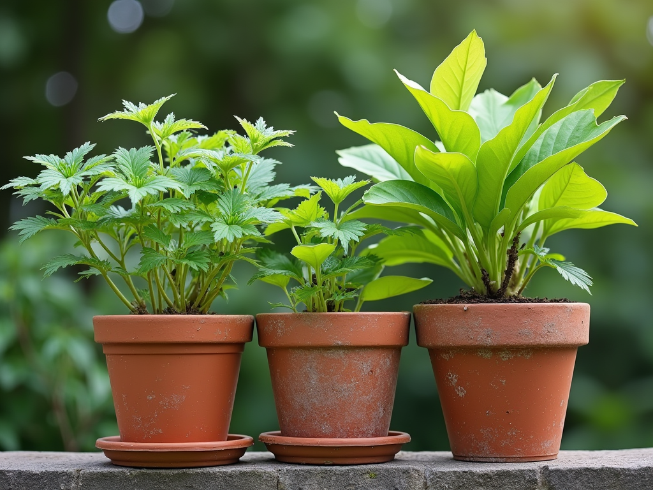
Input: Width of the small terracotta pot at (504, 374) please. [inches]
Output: around 5.5 in
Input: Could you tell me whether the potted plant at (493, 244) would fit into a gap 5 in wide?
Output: nope
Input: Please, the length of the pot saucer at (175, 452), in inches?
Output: around 5.4 in
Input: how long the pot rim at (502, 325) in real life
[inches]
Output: around 6.0 in
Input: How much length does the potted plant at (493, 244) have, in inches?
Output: around 15.3 in
